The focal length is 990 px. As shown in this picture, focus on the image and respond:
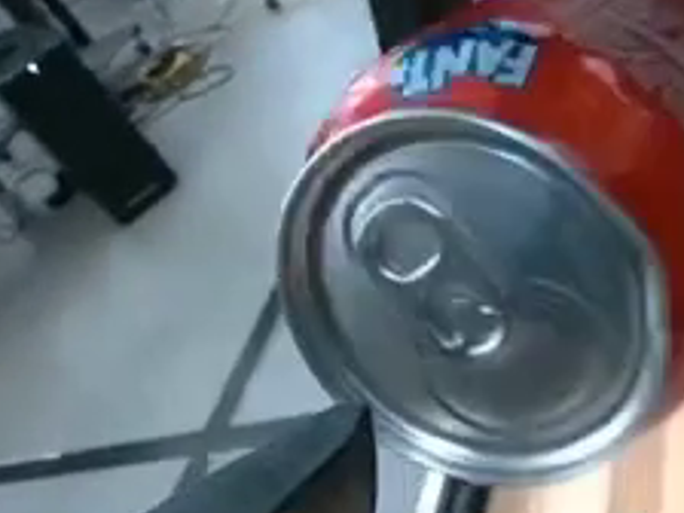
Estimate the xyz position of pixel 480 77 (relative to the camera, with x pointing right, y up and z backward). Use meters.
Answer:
(0.016, 0.021, -0.115)

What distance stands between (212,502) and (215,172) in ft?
11.26

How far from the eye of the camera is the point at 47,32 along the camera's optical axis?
3.46 m

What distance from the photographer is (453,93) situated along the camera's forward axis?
0.12 meters

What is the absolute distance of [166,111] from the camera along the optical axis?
4.14 metres

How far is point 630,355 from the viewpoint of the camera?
0.371 ft

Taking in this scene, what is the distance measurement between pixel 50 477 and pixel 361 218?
8.590 feet

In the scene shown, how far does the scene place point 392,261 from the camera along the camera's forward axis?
12.3 cm

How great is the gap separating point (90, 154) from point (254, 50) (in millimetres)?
942

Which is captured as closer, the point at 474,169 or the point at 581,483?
the point at 474,169

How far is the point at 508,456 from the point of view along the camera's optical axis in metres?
0.13

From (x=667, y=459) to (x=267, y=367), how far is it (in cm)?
199.1

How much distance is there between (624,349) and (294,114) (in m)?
3.40

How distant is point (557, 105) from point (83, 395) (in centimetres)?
282.0

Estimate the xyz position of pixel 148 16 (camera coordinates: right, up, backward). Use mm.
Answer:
(-903, 1163, -5145)

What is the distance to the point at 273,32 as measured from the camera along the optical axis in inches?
164.08

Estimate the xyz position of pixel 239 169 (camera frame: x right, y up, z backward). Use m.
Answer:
(-0.314, 0.283, -3.395)

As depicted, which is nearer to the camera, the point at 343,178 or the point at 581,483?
the point at 343,178

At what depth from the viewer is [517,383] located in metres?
0.12

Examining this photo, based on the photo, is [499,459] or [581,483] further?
[581,483]

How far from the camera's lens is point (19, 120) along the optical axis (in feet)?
11.11
